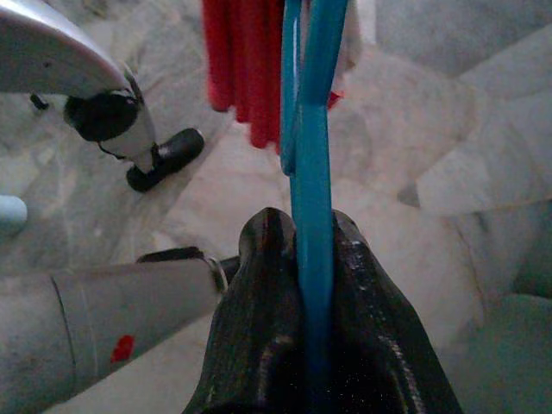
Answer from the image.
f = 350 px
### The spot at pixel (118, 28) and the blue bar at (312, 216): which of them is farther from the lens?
From the camera's viewpoint, the farther of the spot at pixel (118, 28) and the blue bar at (312, 216) is the spot at pixel (118, 28).

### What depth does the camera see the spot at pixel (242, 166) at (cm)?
The camera sees the spot at pixel (242, 166) at a depth of 71.4 centimeters.

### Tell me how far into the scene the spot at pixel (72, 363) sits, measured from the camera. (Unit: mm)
The estimated depth of the spot at pixel (72, 363) from the camera is 196 millimeters.

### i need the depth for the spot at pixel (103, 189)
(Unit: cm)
From the lens, the spot at pixel (103, 189) is about 73.4 centimeters away.

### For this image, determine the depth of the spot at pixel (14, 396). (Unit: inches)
The z-distance from the camera to the spot at pixel (14, 396) is 6.8 inches.

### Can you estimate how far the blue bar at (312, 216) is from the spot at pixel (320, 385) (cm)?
The Euclidean distance from the spot at pixel (320, 385) to the blue bar at (312, 216) measures 3.1 centimeters.

